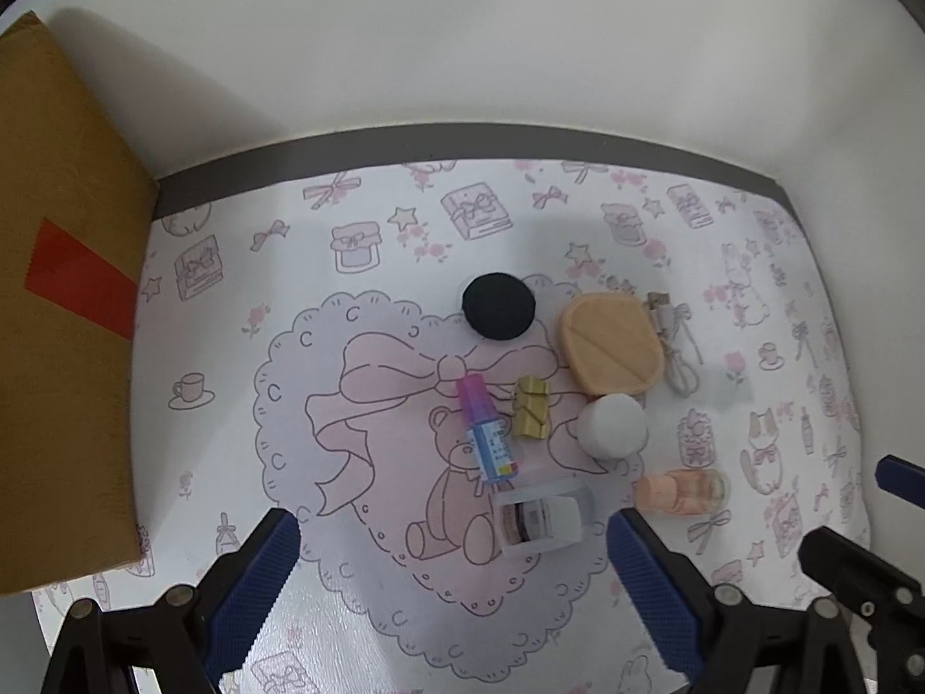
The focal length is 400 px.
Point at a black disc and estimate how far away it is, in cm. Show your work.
Position in the image: (499, 305)
Edges: (468, 286), (529, 326)
Size in pixels = √((529 − 468)² + (326 − 286)²) = 73 px
Physical size ≈ 4.1 cm
Depth = focal length × physical size ÷ size in pixels = 400 × 4.1 ÷ 73 = 22.5 cm
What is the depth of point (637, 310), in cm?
22.0
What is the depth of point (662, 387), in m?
0.23
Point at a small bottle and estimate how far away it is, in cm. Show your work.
Position in the image: (488, 440)
Edges: (470, 373), (501, 481)
Size in pixels = √((501 − 470)² + (481 − 373)²) = 112 px
Physical size ≈ 5.8 cm
Depth = focal length × physical size ÷ size in pixels = 400 × 5.8 ÷ 112 = 20.7 cm
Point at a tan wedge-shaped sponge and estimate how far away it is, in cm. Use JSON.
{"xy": [607, 337], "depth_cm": 21.4}
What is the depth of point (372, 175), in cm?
24.1
